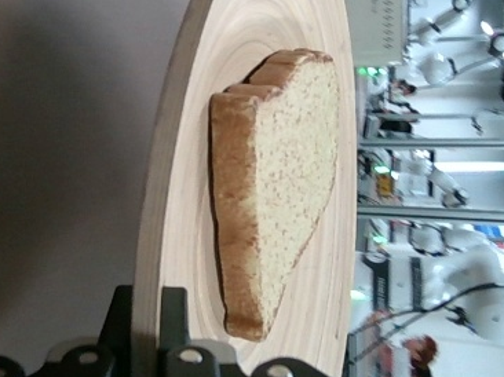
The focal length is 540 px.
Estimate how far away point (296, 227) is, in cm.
26.1
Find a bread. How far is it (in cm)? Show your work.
Location: (273, 186)
Endpoints: (273, 54), (273, 324)
Size in pixels = 324 - 54 = 270 px
Physical size ≈ 12.4 cm
Distance from the camera = focal length * physical size / size in pixels = 540 * 12.4 / 270 = 24.8 cm
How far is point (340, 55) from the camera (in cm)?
33.8
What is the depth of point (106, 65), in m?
0.314
